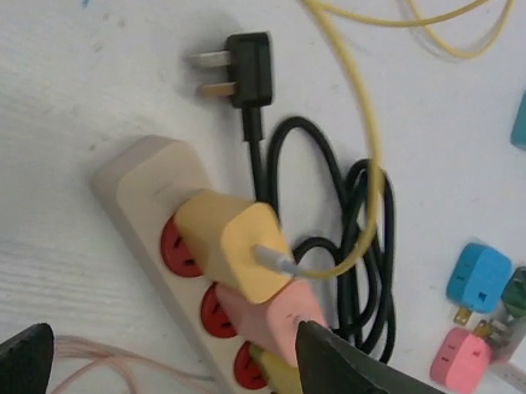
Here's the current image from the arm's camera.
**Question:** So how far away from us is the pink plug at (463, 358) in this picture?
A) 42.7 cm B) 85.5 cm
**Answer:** A)

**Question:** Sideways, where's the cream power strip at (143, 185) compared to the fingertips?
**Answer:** Left: 1.7 cm

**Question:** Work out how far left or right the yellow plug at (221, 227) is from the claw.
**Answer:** Right: 1.7 cm

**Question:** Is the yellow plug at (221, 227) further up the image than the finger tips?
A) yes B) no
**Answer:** A)

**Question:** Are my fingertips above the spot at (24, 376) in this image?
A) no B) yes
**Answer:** B)

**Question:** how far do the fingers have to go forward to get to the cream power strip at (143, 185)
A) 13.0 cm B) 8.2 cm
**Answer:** B)

